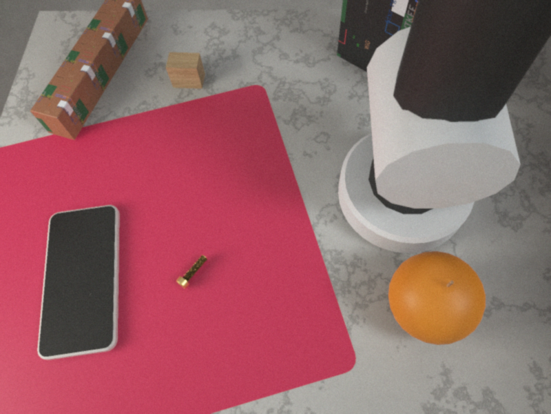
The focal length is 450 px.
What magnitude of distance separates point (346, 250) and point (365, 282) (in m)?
0.04

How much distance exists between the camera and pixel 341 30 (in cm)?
52.4

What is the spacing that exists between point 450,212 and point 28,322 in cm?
42.0

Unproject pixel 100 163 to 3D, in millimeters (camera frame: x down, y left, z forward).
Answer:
(-50, 198, 511)

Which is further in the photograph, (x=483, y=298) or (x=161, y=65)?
(x=161, y=65)

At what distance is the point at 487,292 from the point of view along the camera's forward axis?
0.43 m

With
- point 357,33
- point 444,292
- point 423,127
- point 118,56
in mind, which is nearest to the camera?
point 423,127

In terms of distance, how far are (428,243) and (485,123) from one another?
6.11 inches

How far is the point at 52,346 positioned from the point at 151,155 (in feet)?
0.72

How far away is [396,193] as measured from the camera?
35.6 centimetres

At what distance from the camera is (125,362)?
0.42 m

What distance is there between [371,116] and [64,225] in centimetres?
33.0

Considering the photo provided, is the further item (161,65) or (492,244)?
(161,65)

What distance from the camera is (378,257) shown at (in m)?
0.45

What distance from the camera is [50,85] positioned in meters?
0.51

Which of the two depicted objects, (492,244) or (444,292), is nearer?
(444,292)

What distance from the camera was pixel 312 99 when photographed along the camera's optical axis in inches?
21.12

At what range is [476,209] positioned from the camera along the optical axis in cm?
46.7

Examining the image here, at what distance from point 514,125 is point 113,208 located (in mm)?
453

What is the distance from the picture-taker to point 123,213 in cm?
48.2

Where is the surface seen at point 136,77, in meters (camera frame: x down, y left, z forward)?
(-0.162, 0.174, 0.563)

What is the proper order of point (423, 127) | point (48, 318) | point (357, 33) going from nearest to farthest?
1. point (423, 127)
2. point (48, 318)
3. point (357, 33)

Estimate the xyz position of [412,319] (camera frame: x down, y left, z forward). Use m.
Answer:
(0.092, -0.112, 0.368)
